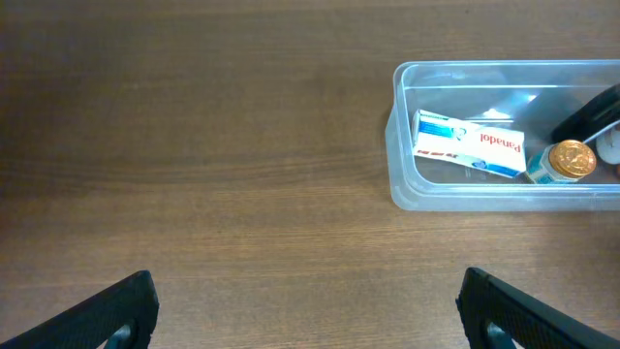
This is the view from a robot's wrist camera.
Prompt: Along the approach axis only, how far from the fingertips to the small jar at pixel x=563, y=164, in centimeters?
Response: 21.6 cm

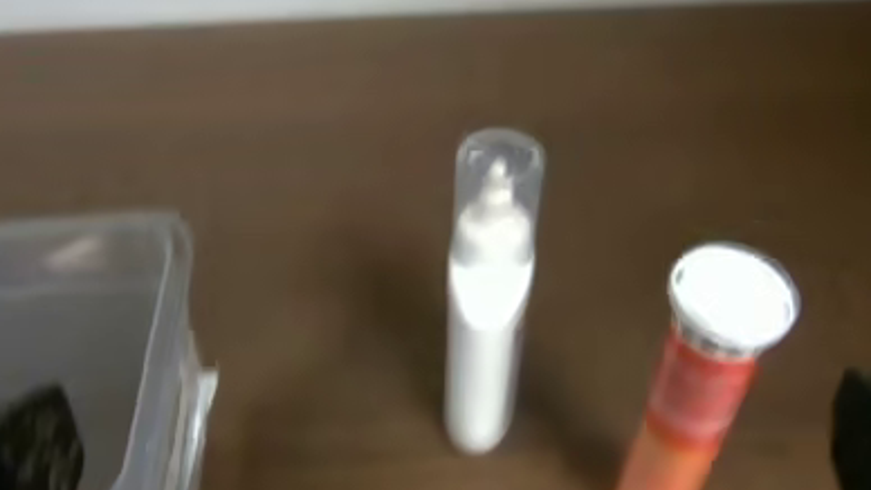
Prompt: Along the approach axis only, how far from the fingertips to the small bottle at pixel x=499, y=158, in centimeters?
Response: 15.7 cm

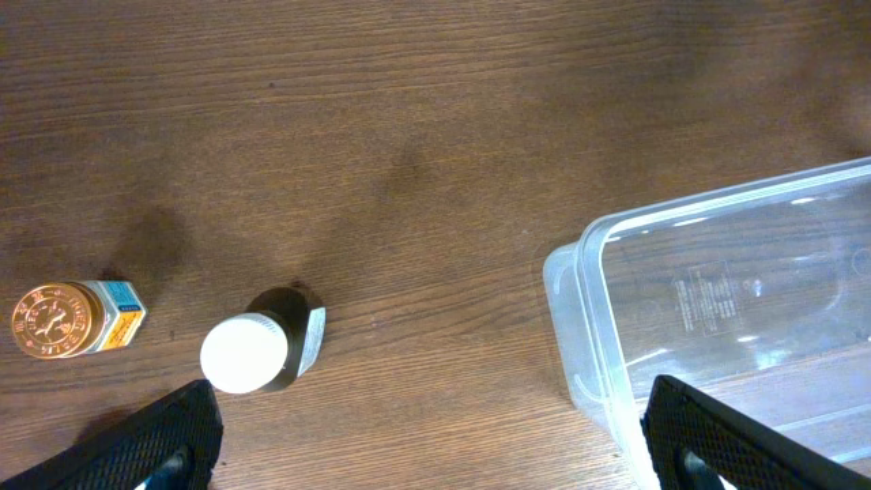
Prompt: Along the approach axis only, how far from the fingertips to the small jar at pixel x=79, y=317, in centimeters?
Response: 11.3 cm

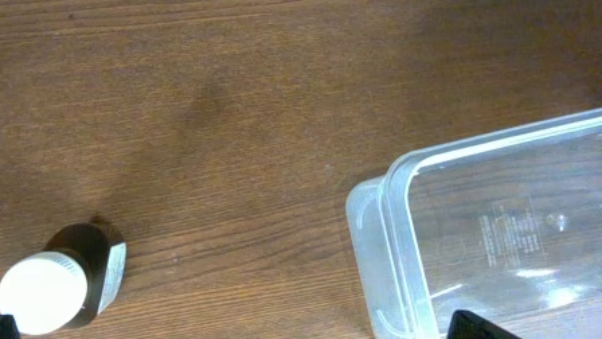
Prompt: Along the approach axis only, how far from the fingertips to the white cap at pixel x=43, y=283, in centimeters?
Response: 6.1 cm

